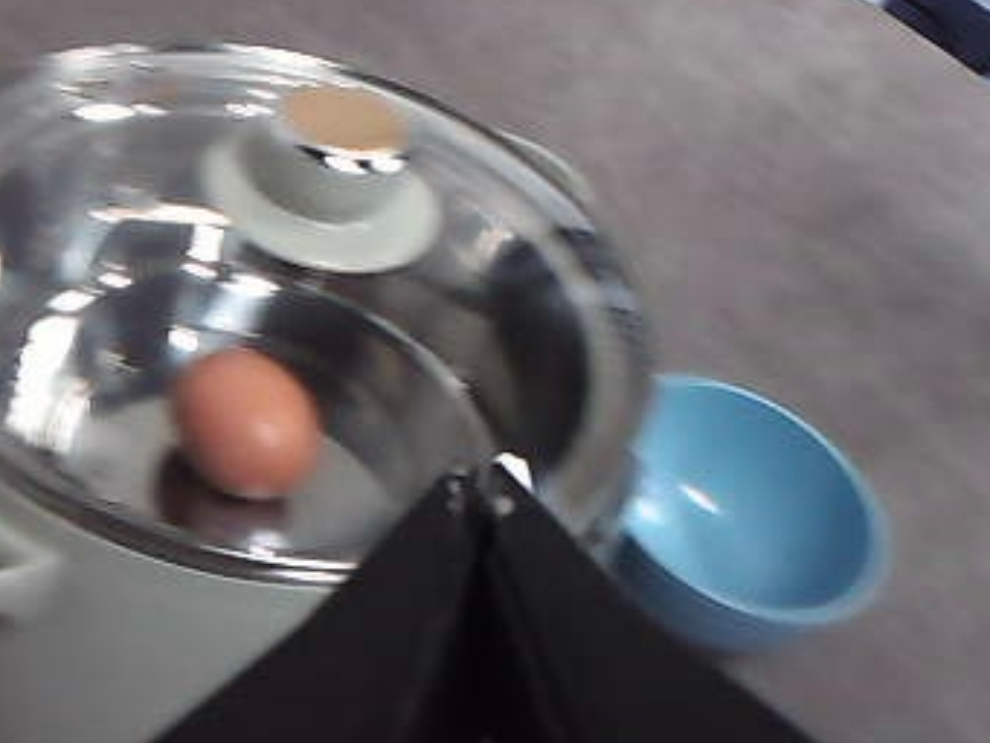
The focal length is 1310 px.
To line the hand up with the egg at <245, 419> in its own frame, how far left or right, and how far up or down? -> left by 2.9 in; down by 5.1 in
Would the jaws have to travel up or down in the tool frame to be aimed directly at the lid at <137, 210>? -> down
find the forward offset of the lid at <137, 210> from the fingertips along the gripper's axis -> ~12.7 in
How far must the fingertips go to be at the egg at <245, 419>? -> ~11.9 in
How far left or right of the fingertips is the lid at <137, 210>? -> left by 4.7 in
